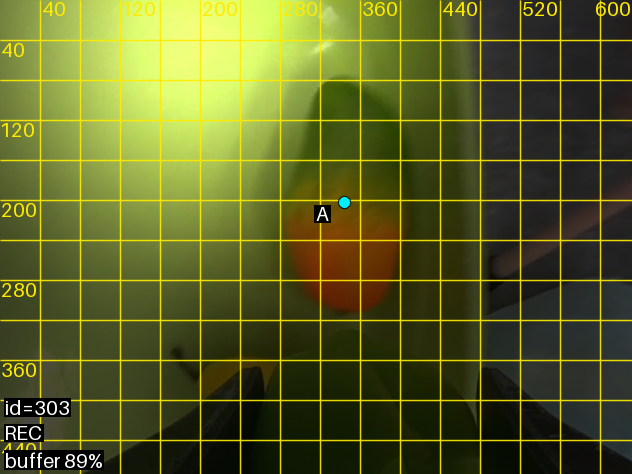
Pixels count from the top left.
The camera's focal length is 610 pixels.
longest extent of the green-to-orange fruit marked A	11.0 cm
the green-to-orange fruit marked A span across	6.2 cm
